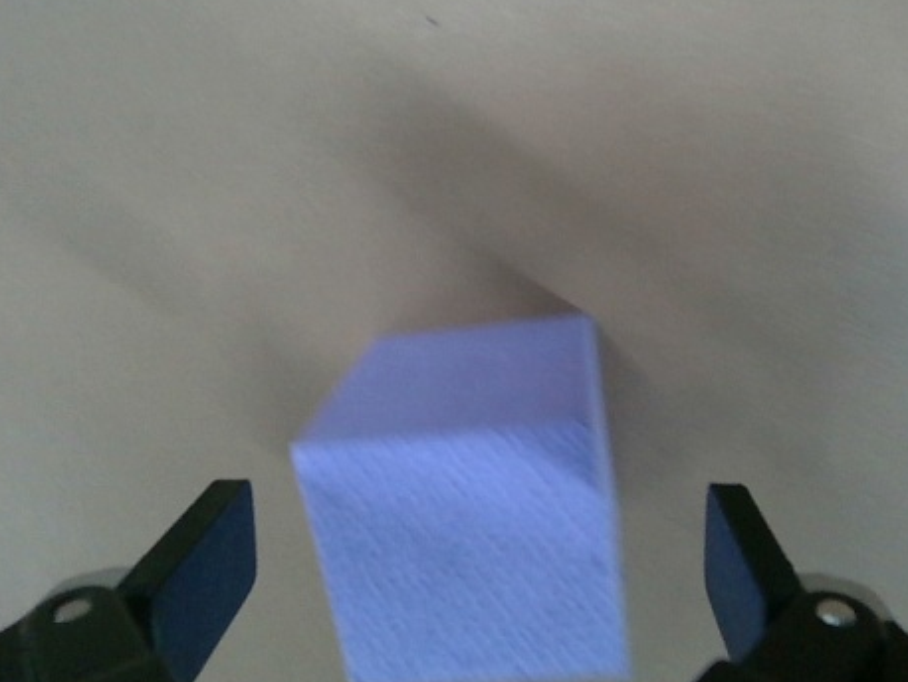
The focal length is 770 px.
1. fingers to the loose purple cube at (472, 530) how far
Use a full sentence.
Right now, the loose purple cube at (472, 530) is 10mm from the gripper tips.
